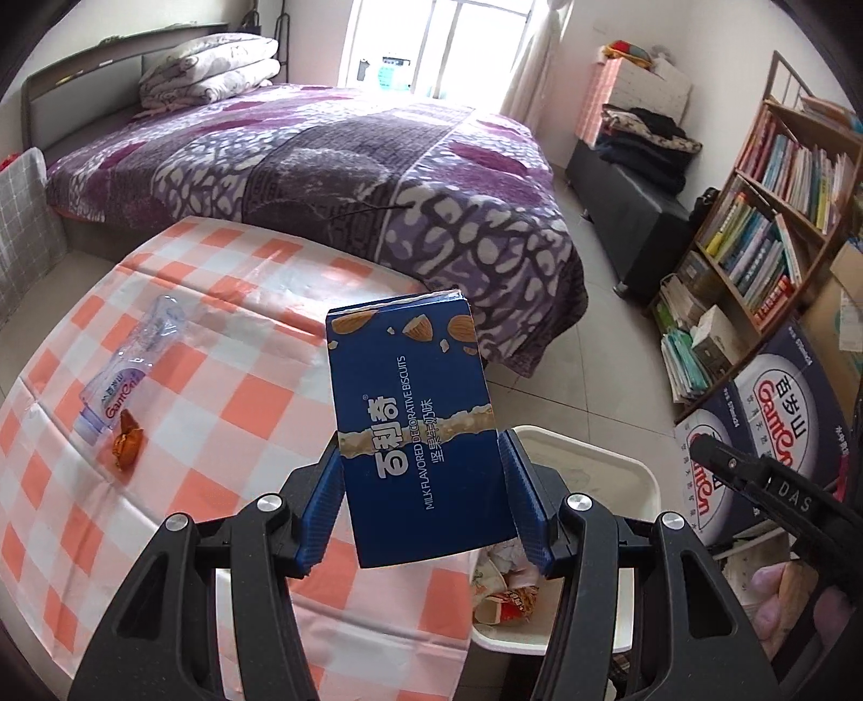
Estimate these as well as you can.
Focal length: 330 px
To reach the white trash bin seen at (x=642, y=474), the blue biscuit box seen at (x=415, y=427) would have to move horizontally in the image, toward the right.
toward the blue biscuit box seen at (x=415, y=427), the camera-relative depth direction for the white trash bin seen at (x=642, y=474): closer
